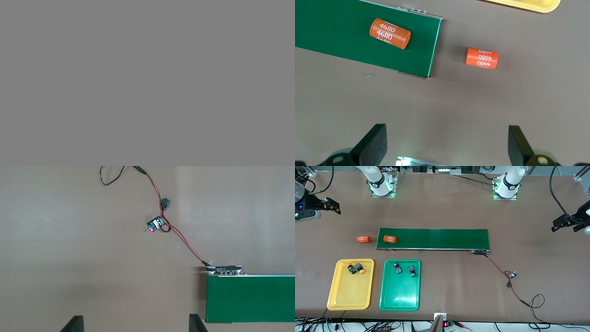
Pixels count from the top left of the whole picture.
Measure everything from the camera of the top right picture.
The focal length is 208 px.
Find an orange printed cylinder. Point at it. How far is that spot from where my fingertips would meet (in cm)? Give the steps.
Where the fingertips would meet: at (449, 130), depth ≈ 16.4 cm
Orange printed cylinder: at (390, 34), depth ≈ 48.0 cm
Forward = object depth − fingertip depth = 48.0 − 16.4 = 31.6 cm
Right of the fingertips ≈ -15.8 cm
Down from the fingertips ≈ -10.7 cm
Total distance = √(forward² + right² + down²) = √(31.6² + (-15.8)² + (-10.7)²) = 36.9 cm
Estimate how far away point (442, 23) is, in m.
0.56
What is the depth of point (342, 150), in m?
0.67
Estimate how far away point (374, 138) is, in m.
0.13
